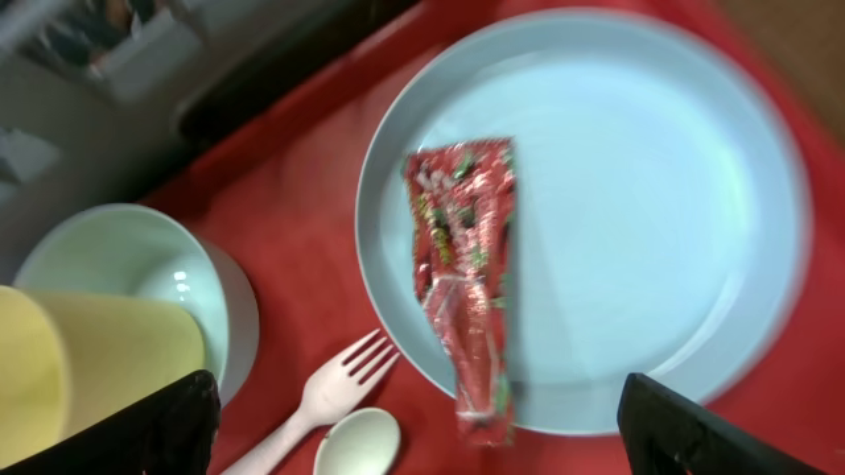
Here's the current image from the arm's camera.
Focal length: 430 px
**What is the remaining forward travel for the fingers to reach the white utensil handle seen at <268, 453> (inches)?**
Roughly 3.0 inches

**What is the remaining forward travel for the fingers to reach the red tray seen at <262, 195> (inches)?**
Roughly 6.0 inches

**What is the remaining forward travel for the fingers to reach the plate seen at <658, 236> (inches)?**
Roughly 4.1 inches

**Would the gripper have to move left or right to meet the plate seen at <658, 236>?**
Right

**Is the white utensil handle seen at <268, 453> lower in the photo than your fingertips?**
Yes

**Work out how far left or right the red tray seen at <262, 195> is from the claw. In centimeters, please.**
Left by 8.7 centimeters

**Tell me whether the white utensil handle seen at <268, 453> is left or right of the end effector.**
Left

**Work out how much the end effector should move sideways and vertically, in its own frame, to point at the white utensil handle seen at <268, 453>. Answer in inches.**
Left by 3.0 inches, down by 4.5 inches

